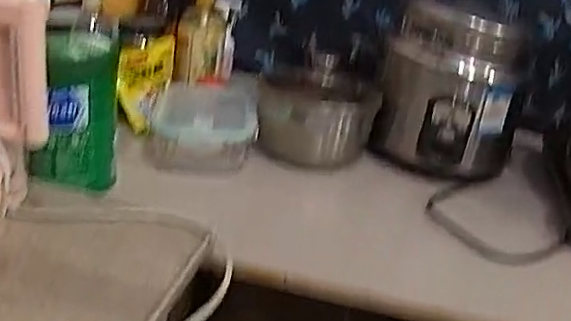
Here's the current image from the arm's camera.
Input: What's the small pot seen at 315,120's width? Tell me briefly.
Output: About 6.5in across.
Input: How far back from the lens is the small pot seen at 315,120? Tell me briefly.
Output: 33.7in.
